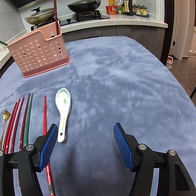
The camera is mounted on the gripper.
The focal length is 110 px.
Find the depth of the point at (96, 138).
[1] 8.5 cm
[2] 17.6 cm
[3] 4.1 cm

2

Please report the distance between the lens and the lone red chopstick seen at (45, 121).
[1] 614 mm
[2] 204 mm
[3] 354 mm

2

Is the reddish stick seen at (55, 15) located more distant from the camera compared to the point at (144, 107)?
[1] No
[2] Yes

2

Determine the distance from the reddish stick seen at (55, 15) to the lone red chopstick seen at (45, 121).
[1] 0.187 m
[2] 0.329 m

2

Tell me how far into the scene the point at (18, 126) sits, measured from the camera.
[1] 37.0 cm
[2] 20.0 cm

2

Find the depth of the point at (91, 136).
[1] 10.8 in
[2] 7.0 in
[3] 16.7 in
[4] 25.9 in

2

